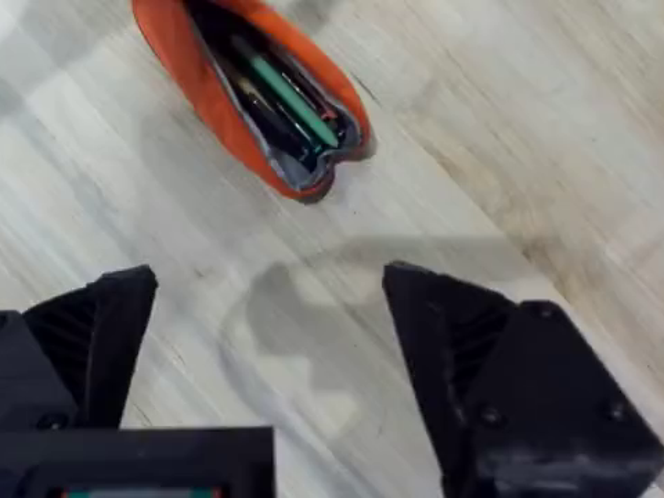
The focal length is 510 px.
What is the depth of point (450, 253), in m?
0.410
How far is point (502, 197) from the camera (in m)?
0.402
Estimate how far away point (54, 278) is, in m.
0.464
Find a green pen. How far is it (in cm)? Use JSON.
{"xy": [264, 69], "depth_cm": 38.6}
